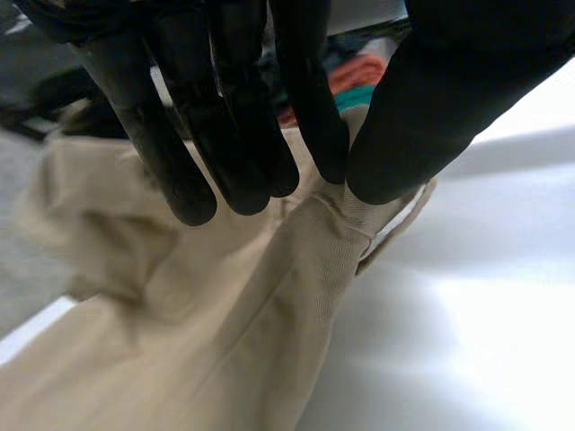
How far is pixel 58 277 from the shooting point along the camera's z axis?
64.3 centimetres

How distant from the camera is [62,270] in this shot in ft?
2.123

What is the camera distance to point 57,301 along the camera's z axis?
2.084 ft

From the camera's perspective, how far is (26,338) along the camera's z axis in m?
0.538

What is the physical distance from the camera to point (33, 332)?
544 mm

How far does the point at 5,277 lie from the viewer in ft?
1.939
